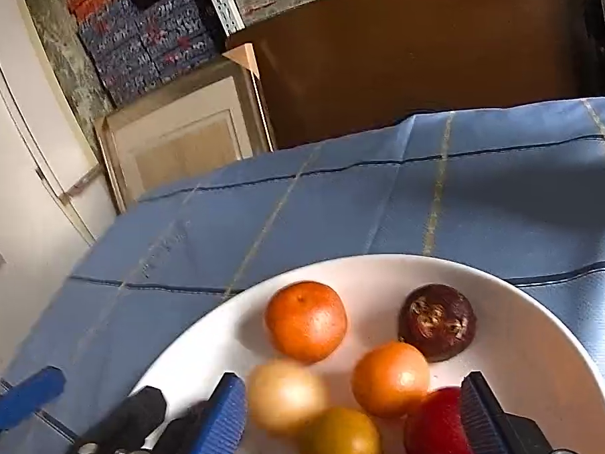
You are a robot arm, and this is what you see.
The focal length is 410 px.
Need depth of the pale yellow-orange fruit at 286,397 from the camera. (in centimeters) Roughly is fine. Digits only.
18
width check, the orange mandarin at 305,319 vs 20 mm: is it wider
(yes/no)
yes
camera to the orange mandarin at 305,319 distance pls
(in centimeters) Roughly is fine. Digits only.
21
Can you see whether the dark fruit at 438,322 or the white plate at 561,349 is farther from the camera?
dark fruit
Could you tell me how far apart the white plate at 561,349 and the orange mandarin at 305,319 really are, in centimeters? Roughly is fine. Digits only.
13
